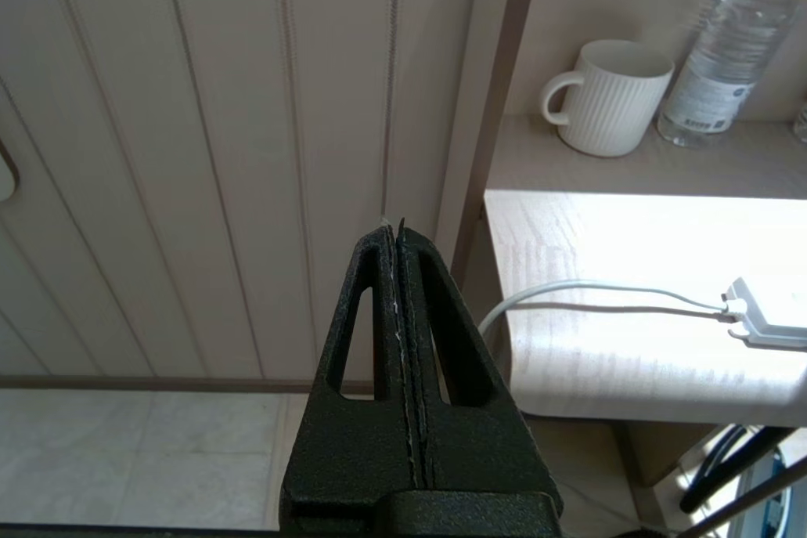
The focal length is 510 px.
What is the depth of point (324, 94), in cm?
61.4
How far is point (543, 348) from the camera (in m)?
0.380
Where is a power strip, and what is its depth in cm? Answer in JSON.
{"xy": [788, 309], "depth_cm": 36.4}
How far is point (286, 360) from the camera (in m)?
1.038
